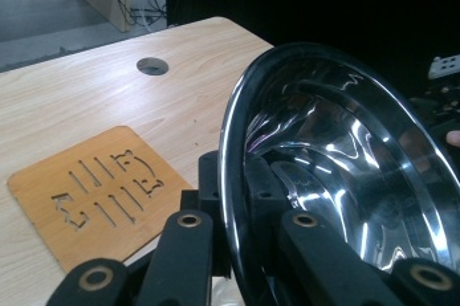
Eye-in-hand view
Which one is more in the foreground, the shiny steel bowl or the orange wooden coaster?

Looking at the shiny steel bowl and the orange wooden coaster, the camera sits closer to the shiny steel bowl.

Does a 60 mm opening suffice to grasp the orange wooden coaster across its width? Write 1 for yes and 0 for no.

0

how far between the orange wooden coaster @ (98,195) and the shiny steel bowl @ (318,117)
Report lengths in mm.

Measured in 3D, the distance from the orange wooden coaster @ (98,195) to the shiny steel bowl @ (318,117) is 211 mm.

